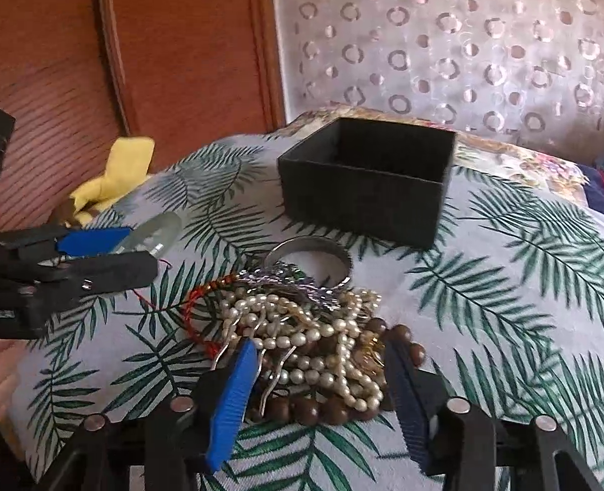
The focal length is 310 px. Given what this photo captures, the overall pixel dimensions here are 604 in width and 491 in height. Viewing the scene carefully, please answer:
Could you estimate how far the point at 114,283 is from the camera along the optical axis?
126 millimetres

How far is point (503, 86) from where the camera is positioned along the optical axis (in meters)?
1.453

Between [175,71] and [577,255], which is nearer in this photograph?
[577,255]

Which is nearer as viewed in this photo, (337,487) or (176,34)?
(337,487)

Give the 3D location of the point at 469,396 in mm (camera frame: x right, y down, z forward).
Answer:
(86, 77, 128)

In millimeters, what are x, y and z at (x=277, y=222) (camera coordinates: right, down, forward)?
(-22, -20, 270)

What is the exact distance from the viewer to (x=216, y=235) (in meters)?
0.267

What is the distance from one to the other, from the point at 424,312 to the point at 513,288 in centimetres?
7.4

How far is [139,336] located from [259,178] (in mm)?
221

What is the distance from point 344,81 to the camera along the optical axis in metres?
1.996

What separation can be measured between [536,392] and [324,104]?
7.760 ft

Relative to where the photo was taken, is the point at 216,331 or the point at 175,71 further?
the point at 175,71

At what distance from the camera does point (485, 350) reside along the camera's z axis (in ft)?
0.482

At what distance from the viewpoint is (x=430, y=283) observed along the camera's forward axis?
0.635ft

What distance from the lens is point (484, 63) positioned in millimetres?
1434

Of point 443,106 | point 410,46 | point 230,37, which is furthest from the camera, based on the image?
point 443,106

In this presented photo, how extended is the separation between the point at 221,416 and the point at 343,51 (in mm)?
2302

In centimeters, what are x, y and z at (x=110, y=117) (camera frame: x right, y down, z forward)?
(-58.4, -39.6, 74.9)

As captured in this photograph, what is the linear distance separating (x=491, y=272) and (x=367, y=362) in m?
0.122

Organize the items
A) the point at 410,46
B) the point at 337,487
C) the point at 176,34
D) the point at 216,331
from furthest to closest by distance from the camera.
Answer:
the point at 410,46, the point at 176,34, the point at 216,331, the point at 337,487

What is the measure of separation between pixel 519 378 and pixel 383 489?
0.096 meters

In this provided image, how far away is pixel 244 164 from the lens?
15.25 inches

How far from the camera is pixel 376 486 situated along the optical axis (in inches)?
4.03
